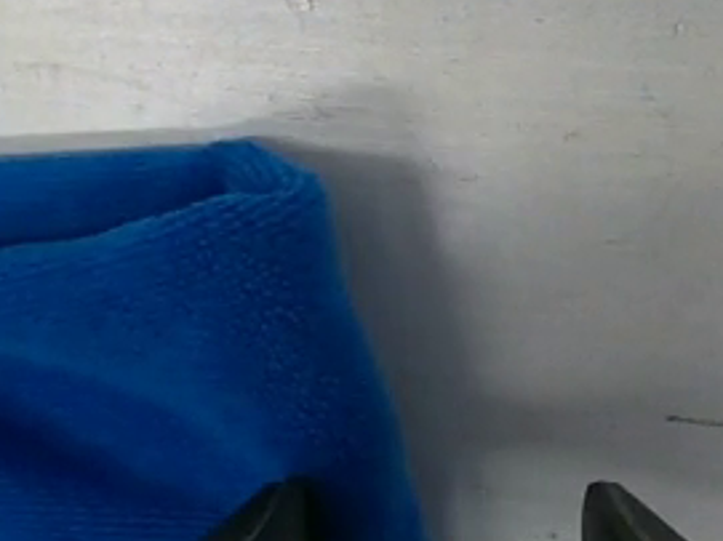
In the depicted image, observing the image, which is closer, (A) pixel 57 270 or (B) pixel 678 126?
(B) pixel 678 126

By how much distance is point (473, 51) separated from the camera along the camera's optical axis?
14.3 cm

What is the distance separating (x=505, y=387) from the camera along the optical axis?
0.158m

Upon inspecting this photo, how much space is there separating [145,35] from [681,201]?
0.263 ft

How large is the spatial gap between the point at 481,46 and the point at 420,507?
0.075 m

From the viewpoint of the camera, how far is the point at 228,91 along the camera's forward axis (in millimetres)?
158

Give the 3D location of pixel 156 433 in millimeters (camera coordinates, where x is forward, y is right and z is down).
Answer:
(167, -32, 26)

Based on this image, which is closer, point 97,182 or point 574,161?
point 574,161

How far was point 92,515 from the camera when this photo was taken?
0.174 m

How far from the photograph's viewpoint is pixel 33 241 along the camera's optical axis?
0.545 feet

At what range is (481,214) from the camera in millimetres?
150

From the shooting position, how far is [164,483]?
0.557ft

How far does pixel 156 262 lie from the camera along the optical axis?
15.3 centimetres

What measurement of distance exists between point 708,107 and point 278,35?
0.196ft

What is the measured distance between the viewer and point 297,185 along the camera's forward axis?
5.86 inches

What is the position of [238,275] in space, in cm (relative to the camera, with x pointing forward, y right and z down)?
(14.9, -1.7, 0.1)

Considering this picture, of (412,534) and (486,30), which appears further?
(412,534)

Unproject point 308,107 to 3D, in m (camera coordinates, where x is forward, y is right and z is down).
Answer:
(0.154, -0.007, -0.023)

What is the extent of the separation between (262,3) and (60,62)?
0.116 ft

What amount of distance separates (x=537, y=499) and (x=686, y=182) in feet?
0.184
